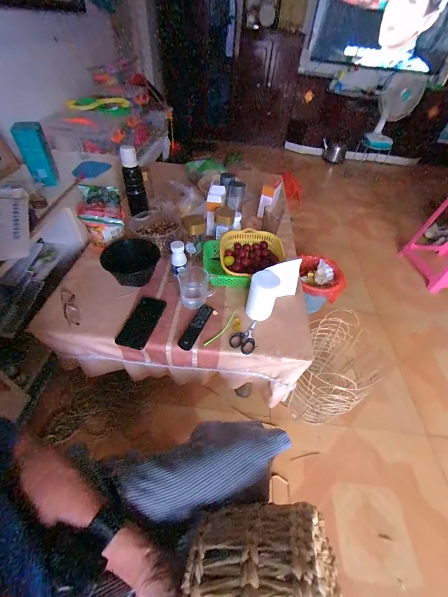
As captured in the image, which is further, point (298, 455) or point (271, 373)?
point (298, 455)

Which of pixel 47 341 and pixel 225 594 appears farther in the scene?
pixel 47 341

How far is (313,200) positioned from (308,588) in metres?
2.171

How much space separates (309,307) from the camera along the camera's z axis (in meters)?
1.245

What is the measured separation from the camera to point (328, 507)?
0.797 m

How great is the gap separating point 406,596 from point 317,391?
1.750 ft

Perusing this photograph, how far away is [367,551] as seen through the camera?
745 millimetres

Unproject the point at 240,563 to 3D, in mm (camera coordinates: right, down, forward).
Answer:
(21, 340, 331)

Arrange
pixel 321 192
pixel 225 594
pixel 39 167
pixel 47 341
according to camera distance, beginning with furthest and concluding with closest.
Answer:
pixel 321 192 → pixel 39 167 → pixel 47 341 → pixel 225 594

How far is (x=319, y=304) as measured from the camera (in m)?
1.242

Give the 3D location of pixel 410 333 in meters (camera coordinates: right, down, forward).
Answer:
(0.910, 0.169, 1.262)

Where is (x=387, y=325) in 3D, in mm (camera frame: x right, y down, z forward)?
(811, 135, 1282)

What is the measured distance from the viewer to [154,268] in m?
0.800

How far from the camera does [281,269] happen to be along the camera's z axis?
0.721 meters

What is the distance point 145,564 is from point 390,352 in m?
1.225

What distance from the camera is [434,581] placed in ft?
2.197

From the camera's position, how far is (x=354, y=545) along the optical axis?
0.762 meters

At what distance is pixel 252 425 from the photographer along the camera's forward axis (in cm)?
55.2

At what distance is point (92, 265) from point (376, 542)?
120.0 cm

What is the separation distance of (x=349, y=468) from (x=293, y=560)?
0.709 meters

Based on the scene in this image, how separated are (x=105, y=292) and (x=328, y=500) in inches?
37.00

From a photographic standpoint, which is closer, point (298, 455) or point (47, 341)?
point (47, 341)

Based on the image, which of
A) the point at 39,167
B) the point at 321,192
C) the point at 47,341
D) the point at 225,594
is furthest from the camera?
the point at 321,192
